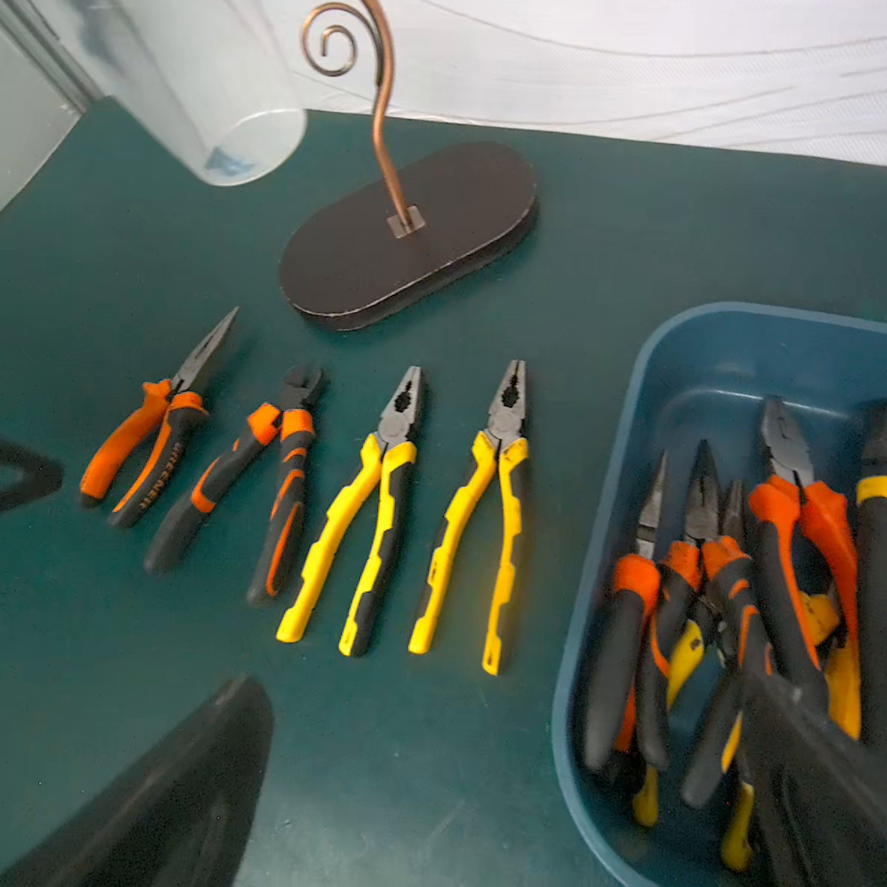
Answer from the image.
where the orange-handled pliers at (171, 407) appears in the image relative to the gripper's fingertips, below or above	above
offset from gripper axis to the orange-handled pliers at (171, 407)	left: 23.7cm, down: 6.4cm
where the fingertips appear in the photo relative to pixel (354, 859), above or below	above
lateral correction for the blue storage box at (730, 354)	right
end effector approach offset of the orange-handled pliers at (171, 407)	27.0cm
